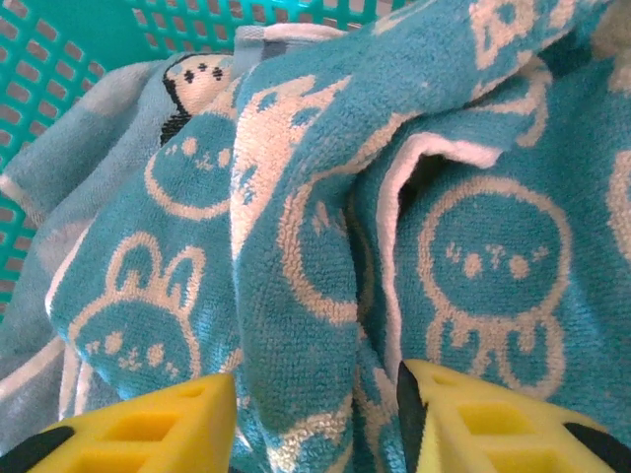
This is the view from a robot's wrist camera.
Is it more than 0.051 m from the camera to the crumpled towels seen at [325, 197]? True or false?
True.
How far into the scene is the surface at [383, 219], counting from the camera? No need to be exact. Tell me briefly.
About 0.09 m from the camera.
What is the Euclidean distance between the surface at [104, 28] and the crumpled towels seen at [325, 197]? No need to be exact. Tell me briefly.
Straight line: 0.17 m.
